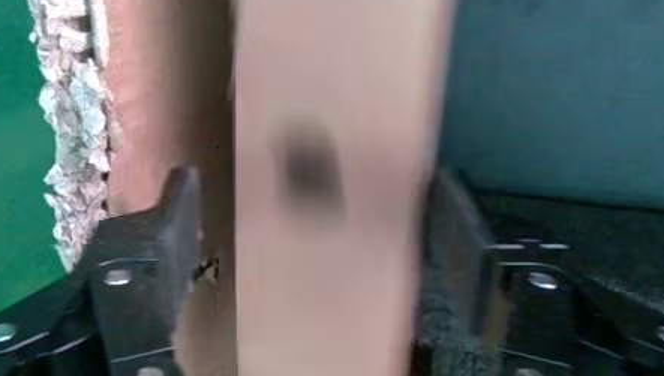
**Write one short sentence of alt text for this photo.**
A pale, blurred object with a dark spot fills the view between two black gripper fingers, with green at the left and dark teal at the right.

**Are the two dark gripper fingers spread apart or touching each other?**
Spread apart

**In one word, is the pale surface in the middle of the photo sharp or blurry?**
Blurry

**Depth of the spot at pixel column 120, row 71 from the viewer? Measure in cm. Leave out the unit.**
15.1

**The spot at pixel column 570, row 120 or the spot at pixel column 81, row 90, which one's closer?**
spot at pixel column 81, row 90

